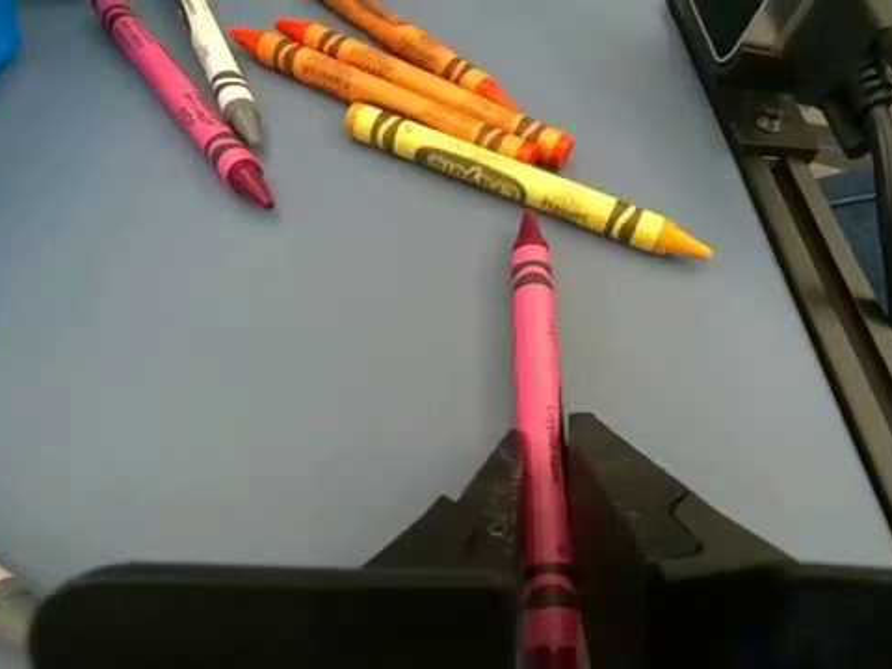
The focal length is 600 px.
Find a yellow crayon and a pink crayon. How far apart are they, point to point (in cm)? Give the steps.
Yellow crayon: pixel (524, 181), depth ≈ 13.9 cm
Pink crayon: pixel (534, 402), depth ≈ 10.4 cm
Offset across the image ≈ 4.7 cm
Depth offset = 13.9 - 10.4 = 3.5 cm
Straight-line distance = sqrt(offset across the image^2 + depth offset^2) = sqrt(4.7^2 + 3.5^2) = 5.9 cm
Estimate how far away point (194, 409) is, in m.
0.11
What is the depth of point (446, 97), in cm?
15.3
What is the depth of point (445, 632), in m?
0.04
